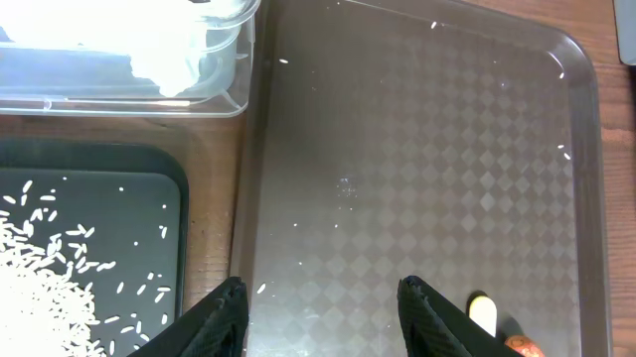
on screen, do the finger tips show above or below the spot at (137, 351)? above
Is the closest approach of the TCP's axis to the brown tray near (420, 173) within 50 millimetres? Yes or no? no
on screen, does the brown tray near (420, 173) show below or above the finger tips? above
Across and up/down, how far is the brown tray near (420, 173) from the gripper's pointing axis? 78 millimetres to the right and 33 millimetres down
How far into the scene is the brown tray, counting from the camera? roughly 248 millimetres
